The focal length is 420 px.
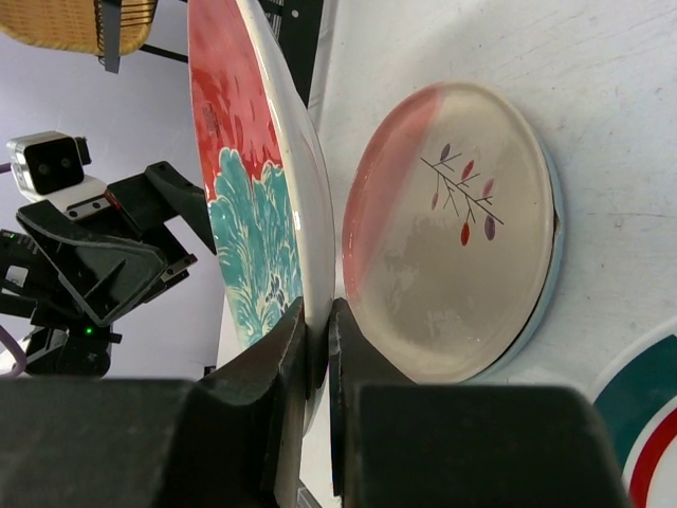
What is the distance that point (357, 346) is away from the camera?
9.6cm

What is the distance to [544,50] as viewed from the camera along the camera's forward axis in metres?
0.248

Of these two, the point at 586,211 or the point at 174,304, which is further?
the point at 174,304

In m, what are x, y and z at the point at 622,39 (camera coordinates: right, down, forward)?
(0.144, -0.112, 0.208)

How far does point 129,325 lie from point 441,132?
2.455 feet

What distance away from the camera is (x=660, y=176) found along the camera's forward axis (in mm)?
187

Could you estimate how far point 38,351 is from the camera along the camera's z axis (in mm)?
393

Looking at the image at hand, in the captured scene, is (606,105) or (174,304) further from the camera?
(174,304)

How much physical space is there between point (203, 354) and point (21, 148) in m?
0.645

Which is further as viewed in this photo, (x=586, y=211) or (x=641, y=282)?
(x=586, y=211)

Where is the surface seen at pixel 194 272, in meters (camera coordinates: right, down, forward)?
(-0.300, 0.026, 0.860)

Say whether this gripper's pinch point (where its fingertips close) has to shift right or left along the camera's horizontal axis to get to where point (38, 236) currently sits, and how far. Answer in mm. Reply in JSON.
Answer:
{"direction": "left", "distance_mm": 207}

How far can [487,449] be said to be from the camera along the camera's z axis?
3.0 centimetres

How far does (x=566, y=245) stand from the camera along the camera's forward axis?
0.731ft

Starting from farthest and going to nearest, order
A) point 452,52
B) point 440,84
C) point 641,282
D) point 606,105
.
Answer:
point 452,52, point 440,84, point 606,105, point 641,282

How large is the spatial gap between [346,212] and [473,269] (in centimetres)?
15.9

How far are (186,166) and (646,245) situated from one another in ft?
2.666

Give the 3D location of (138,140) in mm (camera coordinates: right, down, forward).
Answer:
(-387, -231, 794)

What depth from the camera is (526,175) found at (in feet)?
0.736

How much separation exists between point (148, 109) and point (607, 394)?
2.827ft

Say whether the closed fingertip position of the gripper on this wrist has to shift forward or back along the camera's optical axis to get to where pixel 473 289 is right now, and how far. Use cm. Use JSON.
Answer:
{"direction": "forward", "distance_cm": 10.3}

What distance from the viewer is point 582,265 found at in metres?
0.214

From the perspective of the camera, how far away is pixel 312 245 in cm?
11.8

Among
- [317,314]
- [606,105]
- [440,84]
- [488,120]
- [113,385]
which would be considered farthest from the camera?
[440,84]

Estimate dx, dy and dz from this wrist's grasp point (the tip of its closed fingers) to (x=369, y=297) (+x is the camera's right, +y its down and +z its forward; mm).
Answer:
(32, 15, 200)

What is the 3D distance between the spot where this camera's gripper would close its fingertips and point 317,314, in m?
0.028

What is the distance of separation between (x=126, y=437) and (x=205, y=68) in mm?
236
